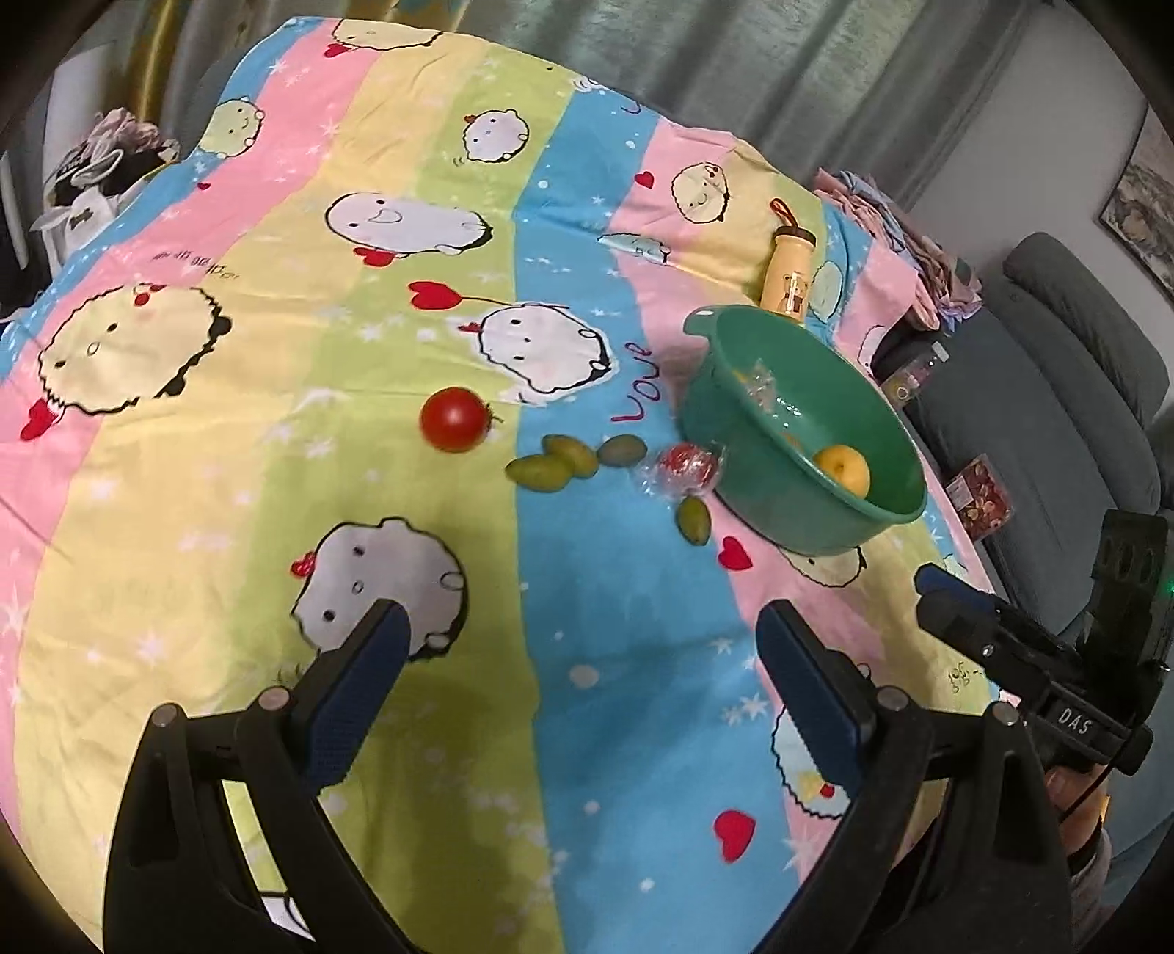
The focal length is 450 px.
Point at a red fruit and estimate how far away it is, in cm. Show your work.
Position in the image: (454, 419)
Edges: (431, 443), (478, 396)
Size in the image = √((478 - 431)² + (443 - 396)²) = 66 px
Real size ≈ 3.3 cm
Depth = focal length · real size / size in the image = 450 · 3.3 / 66 = 22.5 cm
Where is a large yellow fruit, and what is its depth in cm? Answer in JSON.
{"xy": [841, 461], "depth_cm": 29.1}
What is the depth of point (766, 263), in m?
0.587
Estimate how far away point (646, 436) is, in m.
0.292
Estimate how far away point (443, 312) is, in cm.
28.8
